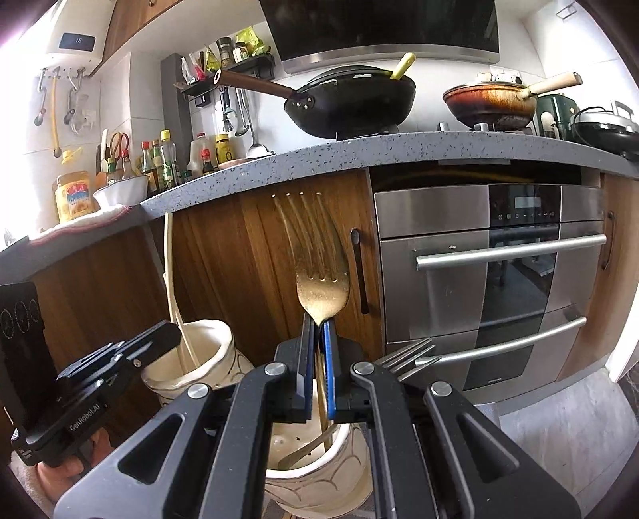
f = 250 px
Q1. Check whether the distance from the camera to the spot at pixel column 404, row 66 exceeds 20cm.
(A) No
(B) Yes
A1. B

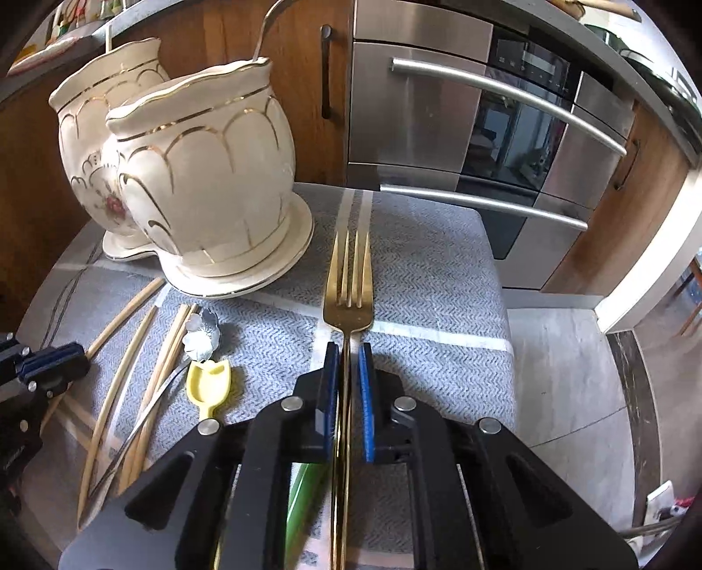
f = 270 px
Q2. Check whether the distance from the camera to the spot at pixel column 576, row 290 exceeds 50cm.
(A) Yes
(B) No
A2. A

